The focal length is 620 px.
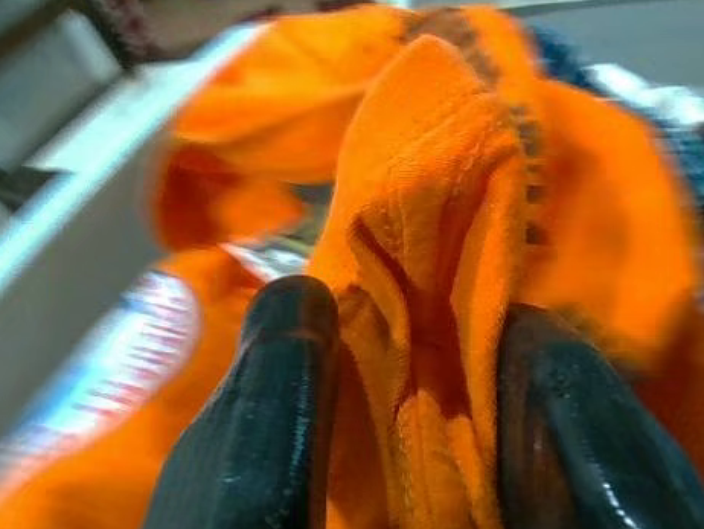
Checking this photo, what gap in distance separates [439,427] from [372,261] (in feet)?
0.084

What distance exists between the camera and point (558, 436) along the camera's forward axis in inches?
2.56

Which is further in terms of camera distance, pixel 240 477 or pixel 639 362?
pixel 639 362

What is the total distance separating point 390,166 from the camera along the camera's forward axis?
9.2 centimetres

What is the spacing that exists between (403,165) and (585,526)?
0.053 m

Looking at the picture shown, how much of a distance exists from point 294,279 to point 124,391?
10.0 cm

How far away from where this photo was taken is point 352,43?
0.788 feet

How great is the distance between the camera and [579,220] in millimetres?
121

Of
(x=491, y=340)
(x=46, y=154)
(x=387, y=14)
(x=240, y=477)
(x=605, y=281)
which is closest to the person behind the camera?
(x=240, y=477)

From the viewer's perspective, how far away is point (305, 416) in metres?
0.065

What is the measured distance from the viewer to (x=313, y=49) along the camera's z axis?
25.3cm

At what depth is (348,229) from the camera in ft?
0.303

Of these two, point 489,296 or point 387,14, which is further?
point 387,14

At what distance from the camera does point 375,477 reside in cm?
8.8

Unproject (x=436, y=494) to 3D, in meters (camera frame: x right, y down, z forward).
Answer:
(0.011, 0.030, 0.078)

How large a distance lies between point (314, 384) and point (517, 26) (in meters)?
0.169

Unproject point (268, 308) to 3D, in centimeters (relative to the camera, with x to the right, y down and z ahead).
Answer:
(-1.1, 0.6, 8.0)

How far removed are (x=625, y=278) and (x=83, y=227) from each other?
279 mm

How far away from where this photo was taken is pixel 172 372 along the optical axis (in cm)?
16.9

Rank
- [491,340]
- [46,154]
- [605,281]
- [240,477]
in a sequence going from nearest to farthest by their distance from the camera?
[240,477] → [491,340] → [605,281] → [46,154]

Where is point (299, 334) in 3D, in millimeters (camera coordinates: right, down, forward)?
(-6, 8, 74)

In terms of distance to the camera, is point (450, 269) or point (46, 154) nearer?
point (450, 269)

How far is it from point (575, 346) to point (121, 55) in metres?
1.139
